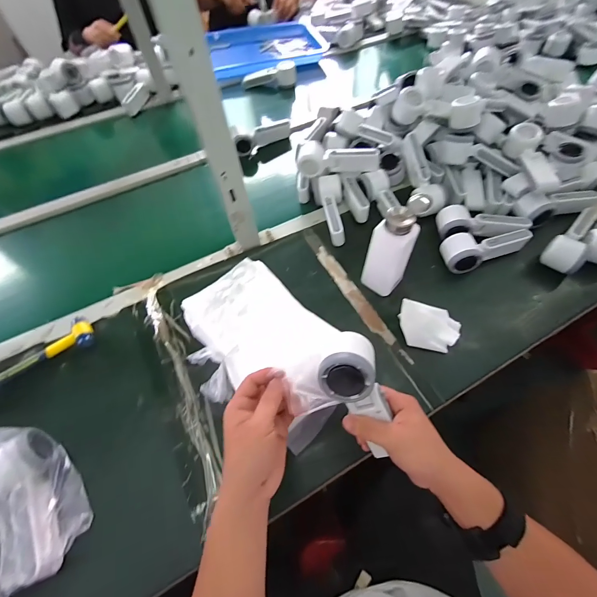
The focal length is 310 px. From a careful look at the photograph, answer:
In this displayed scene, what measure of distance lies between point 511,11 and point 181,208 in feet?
4.34

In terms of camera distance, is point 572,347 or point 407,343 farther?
point 572,347

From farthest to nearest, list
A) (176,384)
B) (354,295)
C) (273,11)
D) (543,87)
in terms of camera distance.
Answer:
(273,11), (543,87), (354,295), (176,384)

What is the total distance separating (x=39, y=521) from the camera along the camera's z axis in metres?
0.39

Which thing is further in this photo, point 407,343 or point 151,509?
point 151,509

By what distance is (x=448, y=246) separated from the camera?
0.56 meters

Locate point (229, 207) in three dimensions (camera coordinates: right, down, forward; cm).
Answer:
(-11.3, -15.3, 52.8)

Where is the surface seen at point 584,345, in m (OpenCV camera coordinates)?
(0.990, 0.158, 1.043)

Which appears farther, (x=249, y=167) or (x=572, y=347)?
(x=572, y=347)

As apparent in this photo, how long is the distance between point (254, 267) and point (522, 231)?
50.0cm

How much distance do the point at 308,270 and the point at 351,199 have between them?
0.18 metres

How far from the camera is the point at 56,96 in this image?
902 mm

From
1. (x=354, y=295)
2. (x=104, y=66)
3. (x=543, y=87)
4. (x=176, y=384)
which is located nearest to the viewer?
(x=176, y=384)

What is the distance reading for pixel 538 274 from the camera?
1.902 ft

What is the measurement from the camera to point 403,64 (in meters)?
1.19

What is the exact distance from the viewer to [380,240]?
1.522 ft

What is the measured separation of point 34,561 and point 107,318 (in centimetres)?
32.4

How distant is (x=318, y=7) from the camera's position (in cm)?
121.5

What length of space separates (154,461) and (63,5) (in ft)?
5.22

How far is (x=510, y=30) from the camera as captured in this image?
995 mm

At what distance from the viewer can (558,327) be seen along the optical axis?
51.7 centimetres

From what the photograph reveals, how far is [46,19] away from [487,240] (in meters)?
2.43

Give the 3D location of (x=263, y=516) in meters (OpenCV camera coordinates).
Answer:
(-0.034, 0.219, 0.326)
